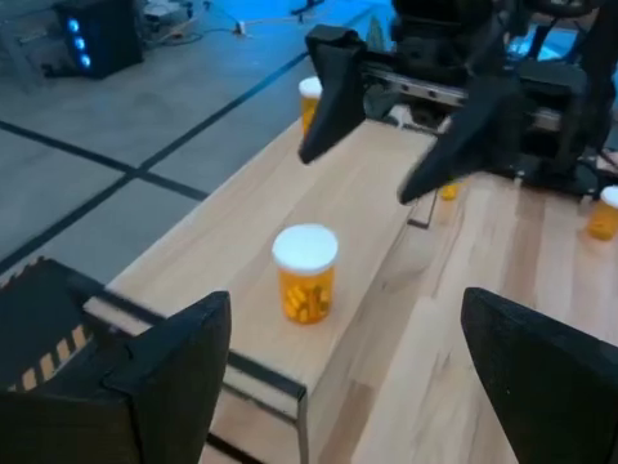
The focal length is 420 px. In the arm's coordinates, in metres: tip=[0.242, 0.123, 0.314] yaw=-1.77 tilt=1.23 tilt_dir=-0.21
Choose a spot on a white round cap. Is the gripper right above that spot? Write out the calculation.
White round cap: at (305, 246)
Where the gripper would land: below the image
Error right in the image ≈ -0.010 m
Error up in the image ≈ 0.147 m
Image right, in the arm's axes = (cos(yaw), sin(yaw)) = (cos(-1.77), sin(-1.77)) = (-0.198, -0.980)
Image up, in the arm's axes = (-sin(yaw), cos(yaw)) = (0.980, -0.198)
Move = error right * image right + error up * image up = -0.010 * (-0.198, -0.980) + 0.147 * (0.980, -0.198) = (0.146, -0.019) m
New position = tip + move = (0.242, 0.123) + (0.146, -0.019) = (0.388, 0.104) m
Length of the move = sqrt(0.146^2 + (-0.019)^2) = 0.147 m
Lined up (within 0.02 m)? 0.147 >= 0.02, so no
